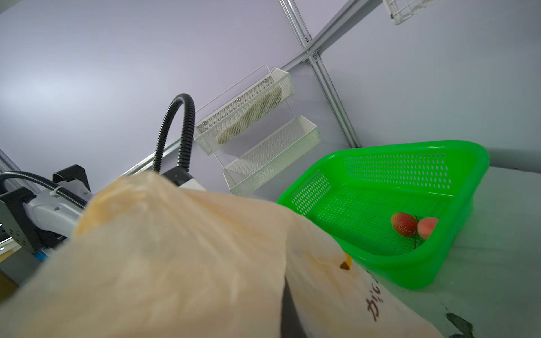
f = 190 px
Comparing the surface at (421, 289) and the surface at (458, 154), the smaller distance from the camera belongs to the surface at (421, 289).
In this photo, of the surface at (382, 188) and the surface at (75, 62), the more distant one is the surface at (75, 62).
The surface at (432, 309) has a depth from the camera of 25 centimetres.
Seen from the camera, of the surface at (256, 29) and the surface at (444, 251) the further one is the surface at (256, 29).
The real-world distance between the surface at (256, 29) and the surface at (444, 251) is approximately 73 centimetres.
